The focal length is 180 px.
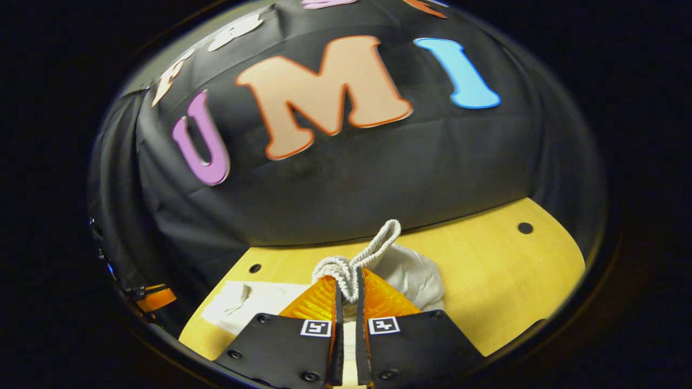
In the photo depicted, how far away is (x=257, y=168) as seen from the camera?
0.402 m

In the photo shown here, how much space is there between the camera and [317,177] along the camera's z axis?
0.418m

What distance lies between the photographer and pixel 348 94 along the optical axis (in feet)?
1.011

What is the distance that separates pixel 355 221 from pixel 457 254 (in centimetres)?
29.3

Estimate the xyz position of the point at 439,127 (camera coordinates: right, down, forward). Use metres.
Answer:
(0.219, -0.192, 0.336)

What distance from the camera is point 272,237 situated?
529 millimetres

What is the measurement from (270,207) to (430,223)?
47.1 cm

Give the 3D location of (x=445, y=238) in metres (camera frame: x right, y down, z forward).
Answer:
(0.266, 0.121, 0.400)

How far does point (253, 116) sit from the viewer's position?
32.0 cm

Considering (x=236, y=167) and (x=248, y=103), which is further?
(x=236, y=167)

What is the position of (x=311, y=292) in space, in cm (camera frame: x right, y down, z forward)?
(-2.4, 7.1, 9.9)

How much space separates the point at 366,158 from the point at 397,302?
13.87 inches

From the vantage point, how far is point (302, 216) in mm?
480

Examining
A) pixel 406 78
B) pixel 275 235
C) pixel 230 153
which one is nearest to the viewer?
pixel 406 78

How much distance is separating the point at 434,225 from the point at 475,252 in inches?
6.71

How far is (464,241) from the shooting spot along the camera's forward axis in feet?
1.190

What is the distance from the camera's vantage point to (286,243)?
54.3cm

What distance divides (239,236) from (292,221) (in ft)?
0.848

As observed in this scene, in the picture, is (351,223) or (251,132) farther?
(351,223)

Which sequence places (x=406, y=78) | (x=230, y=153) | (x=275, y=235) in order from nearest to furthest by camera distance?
(x=406, y=78) → (x=230, y=153) → (x=275, y=235)

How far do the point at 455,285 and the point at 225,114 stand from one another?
2.276 feet

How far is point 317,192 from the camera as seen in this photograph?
44.1 cm
